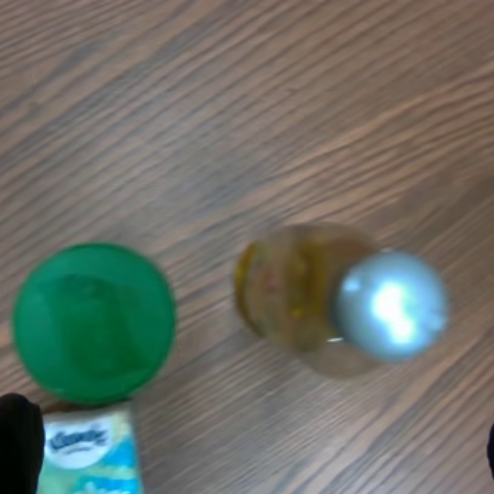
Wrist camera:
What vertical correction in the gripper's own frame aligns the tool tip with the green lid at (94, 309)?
down: 3.0 cm
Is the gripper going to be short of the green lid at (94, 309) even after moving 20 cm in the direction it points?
no
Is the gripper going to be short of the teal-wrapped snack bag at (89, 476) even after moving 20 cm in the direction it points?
no
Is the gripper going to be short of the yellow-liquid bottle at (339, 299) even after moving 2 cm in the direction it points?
yes
